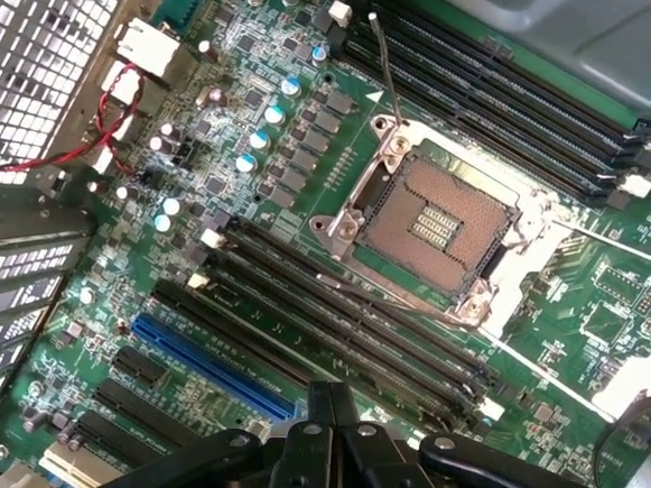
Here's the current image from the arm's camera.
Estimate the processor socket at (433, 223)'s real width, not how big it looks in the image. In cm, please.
5.9cm

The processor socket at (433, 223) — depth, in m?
0.211m

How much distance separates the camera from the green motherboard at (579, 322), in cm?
20.8cm

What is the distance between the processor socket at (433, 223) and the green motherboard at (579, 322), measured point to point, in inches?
3.3in

